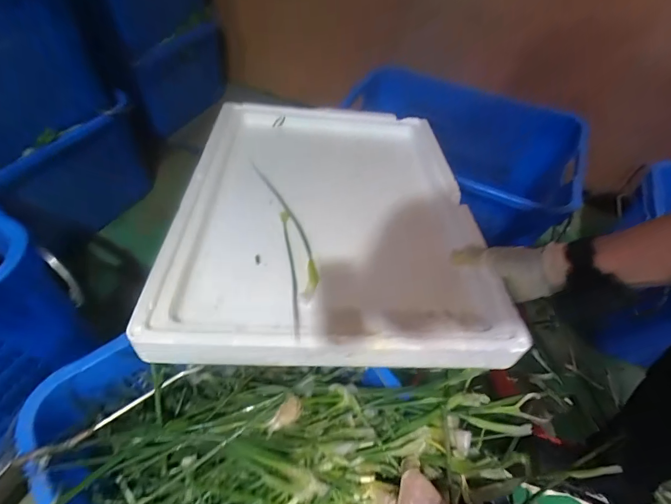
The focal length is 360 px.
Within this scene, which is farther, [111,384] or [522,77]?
[522,77]

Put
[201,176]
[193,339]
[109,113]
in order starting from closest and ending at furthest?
[193,339] < [201,176] < [109,113]

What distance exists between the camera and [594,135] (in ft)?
3.17

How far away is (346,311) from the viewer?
1.495 ft

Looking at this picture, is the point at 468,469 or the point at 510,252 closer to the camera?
the point at 468,469

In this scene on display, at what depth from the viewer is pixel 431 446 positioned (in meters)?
0.45

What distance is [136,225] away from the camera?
1095 millimetres

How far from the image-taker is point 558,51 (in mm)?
824

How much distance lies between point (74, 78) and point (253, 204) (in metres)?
0.68

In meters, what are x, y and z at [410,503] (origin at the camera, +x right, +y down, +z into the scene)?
(0.080, 0.267, 0.383)

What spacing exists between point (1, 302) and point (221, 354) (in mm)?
282

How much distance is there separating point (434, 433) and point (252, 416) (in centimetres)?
26.7

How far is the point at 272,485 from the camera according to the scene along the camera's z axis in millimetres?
464

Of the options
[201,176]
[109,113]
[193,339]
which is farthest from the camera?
[109,113]

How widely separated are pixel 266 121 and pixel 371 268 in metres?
0.45

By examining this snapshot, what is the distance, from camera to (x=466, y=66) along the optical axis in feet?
2.44

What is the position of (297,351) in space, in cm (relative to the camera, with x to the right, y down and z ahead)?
(-4.1, 10.8, 39.1)

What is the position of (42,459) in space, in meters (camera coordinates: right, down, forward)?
(-0.348, 0.247, 0.428)

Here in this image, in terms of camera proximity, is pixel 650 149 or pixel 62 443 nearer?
pixel 62 443

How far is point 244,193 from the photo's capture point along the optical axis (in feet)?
2.00

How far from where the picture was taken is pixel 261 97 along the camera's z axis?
4.815 ft

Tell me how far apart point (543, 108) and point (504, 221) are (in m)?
0.37

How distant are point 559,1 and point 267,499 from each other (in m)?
1.03
